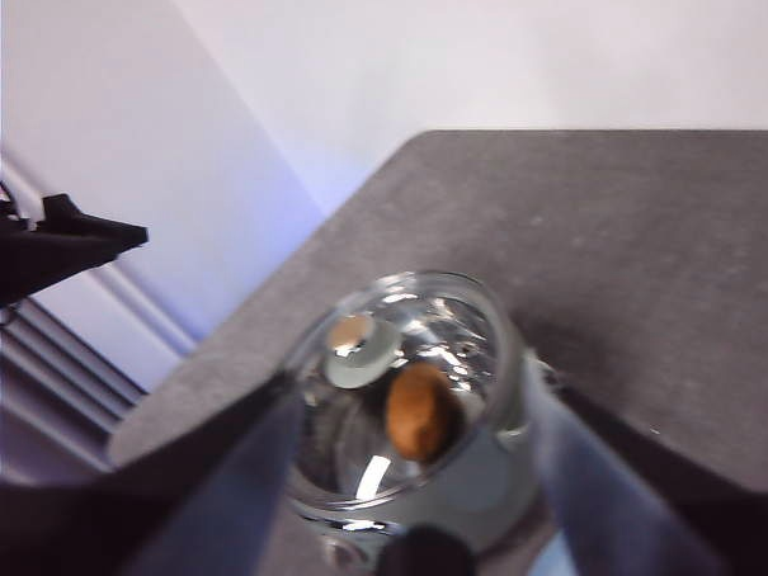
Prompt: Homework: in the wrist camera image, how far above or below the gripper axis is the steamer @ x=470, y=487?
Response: Down: 23.1 centimetres.

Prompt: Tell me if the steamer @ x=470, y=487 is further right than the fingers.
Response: Yes.

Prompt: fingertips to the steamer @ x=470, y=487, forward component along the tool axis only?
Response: Approx. 22.1 centimetres.

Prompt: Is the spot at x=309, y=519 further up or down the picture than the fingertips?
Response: Down.

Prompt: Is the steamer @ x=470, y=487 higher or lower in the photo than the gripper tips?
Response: Lower.

